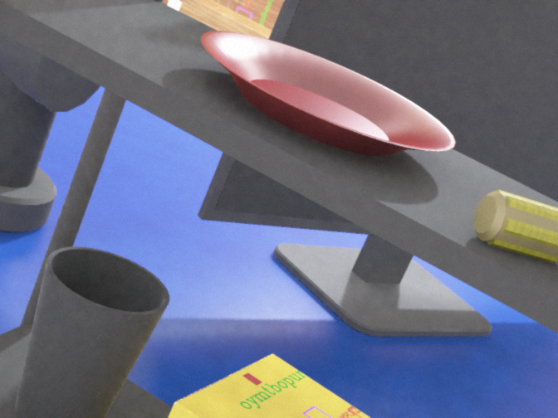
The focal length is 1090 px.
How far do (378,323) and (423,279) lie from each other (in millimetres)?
188

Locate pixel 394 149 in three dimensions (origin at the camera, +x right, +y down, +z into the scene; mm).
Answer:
(60, -31, 571)

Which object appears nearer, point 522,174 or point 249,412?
point 249,412

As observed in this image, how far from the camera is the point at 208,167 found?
1.346 metres

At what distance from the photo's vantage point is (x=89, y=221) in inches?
41.71

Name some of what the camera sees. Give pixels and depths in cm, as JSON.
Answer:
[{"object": "plate", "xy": [325, 98], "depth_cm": 64.1}, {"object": "cup", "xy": [86, 332], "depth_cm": 65.5}, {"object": "screwdriver", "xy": [546, 233], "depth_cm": 50.6}]

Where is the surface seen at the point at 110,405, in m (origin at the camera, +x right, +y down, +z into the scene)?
(-0.109, 0.127, 0.703)

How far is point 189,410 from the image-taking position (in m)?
0.623

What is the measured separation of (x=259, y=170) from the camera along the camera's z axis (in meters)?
0.529

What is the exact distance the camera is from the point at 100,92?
1.455 m

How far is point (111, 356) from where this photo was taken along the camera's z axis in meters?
0.667

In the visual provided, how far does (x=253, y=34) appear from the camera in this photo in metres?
2.940

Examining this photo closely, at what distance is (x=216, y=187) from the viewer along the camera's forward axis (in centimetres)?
96.4

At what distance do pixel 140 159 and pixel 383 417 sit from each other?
0.490 metres

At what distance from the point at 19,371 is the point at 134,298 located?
10.0 cm

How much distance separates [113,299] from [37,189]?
296 mm

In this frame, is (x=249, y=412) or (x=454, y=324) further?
(x=454, y=324)
